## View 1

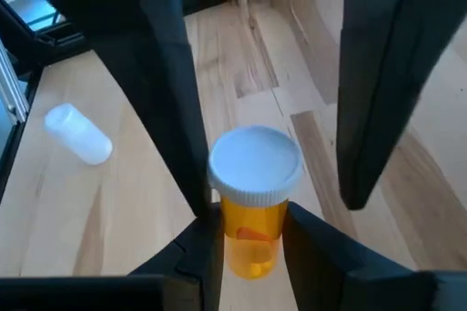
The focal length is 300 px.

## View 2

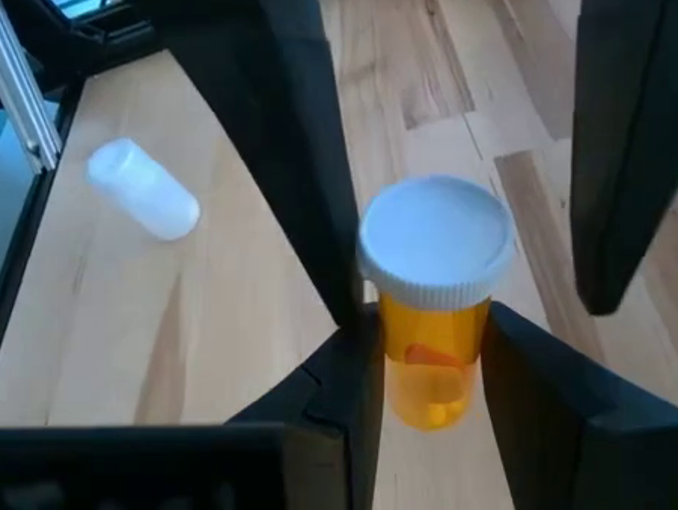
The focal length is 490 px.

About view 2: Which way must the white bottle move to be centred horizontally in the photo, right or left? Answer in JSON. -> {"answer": "right"}
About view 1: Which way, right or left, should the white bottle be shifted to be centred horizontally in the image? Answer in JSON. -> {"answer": "right"}
